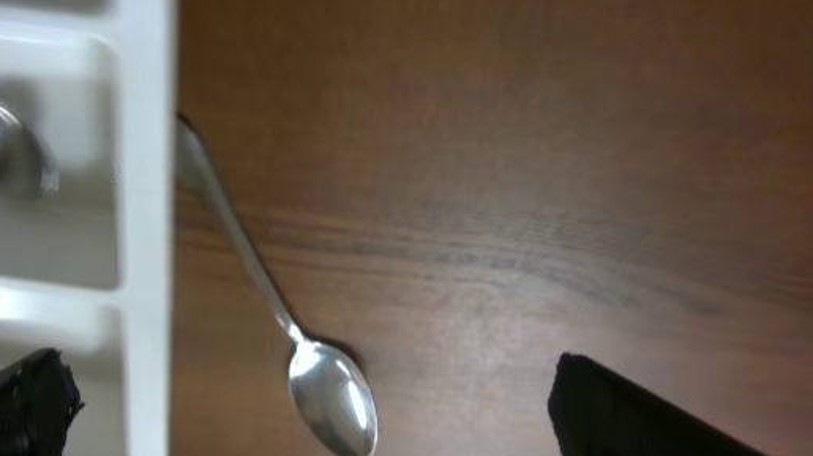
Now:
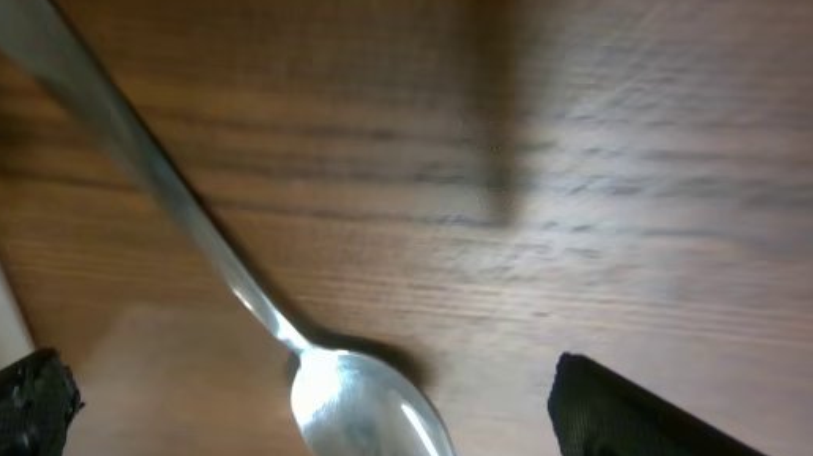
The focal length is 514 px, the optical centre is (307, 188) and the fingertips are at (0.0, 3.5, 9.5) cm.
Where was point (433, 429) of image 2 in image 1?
[368, 404]
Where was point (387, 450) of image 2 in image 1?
[341, 417]
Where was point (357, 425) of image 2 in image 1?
[325, 397]
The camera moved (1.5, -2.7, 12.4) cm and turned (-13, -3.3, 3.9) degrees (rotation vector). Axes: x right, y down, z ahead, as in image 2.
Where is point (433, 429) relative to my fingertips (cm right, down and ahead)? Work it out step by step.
Match in image 1: (368, 404)
Lens distortion: small
Corrected for the turn = (368, 404) rotated by (13, 3.3, -3.9) degrees = (403, 273)
Parallax in y = 273 - 429 = -156 px
Pixels from centre = 273 - 188 = 85 px
Depth = (focal length × move down - pixels from centre × move ahead) / parallax = (514 × (-2.7) - 85 × 12.4) / (-156) = (-1387.8 - 1054) / (-156) = -2441.8 / (-156) = 15.7 cm
Right of the camera = (x - centre x) × depth / focal length = (433 - 307) × 15.7 / 514 = 3.8 cm
Down from the camera = (y - centre y) × depth / focal length = (429 - 188) × 15.7 / 514 = 7.4 cm
Offset = (right, down, depth) - fingertips = (3.8, 7.4, 15.7) - (0.0, 3.5, 9.5) = (3.8, 3.9, 6.2) cm
If I closed now, would that point be between the fingertips? no
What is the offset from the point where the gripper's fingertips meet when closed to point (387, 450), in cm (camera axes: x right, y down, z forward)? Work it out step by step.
Match in image 1: (341, 417)
Lens distortion: small
Corrected for the turn = (341, 417) rotated by (13, 3.3, -3.9) degrees = (378, 285)
Parallax in y = 285 - 450 = -165 px
Pixels from centre = 285 - 188 = 97 px
Depth = (focal length × move down - pixels from centre × move ahead) / parallax = (514 × (-2.7) - 97 × 12.4) / (-165) = (-1387.8 - 1202.8) / (-165) = -2590.6 / (-165) = 15.7 cm
Right of the camera = (x - centre x) × depth / focal length = (387 - 307) × 15.7 / 514 = 2.4 cm
Down from the camera = (y - centre y) × depth / focal length = (450 - 188) × 15.7 / 514 = 8.0 cm
Offset = (right, down, depth) - fingertips = (2.4, 8.0, 15.7) - (0.0, 3.5, 9.5) = (2.4, 4.5, 6.2) cm
If I closed now, would that point be between the fingertips? no
